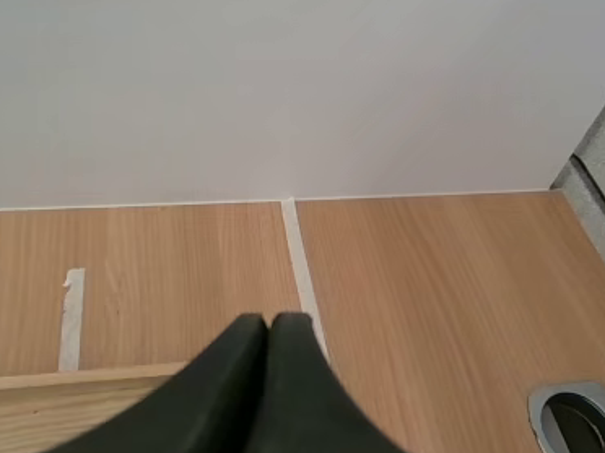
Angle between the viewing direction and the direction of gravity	40 degrees
